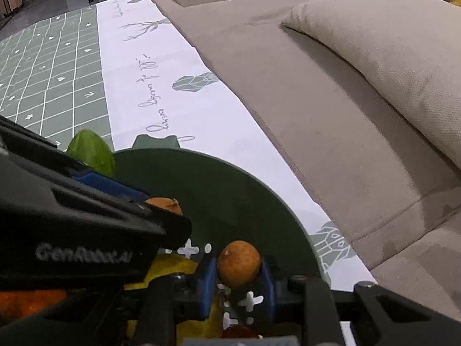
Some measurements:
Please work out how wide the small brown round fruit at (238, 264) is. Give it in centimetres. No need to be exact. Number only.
2

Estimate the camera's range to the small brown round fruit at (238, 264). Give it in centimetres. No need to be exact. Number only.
14

